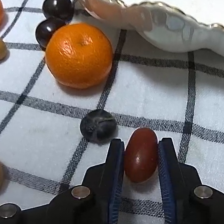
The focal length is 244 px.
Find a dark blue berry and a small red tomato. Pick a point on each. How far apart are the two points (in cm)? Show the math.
Dark blue berry: at (98, 126), depth ≈ 14.0 cm
Small red tomato: at (141, 160), depth ≈ 11.2 cm
Gap in the image plane ≈ 2.7 cm
Depth gap = 14.0 - 11.2 = 2.8 cm
Total distance = sqrt(gap in the image plane^2 + depth gap^2) = sqrt(2.7^2 + 2.8^2) = 3.9 cm
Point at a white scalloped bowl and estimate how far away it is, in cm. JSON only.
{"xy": [216, 35], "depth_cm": 13.0}
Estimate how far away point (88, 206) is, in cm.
7.0
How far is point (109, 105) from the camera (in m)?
0.164
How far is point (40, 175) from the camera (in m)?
0.130
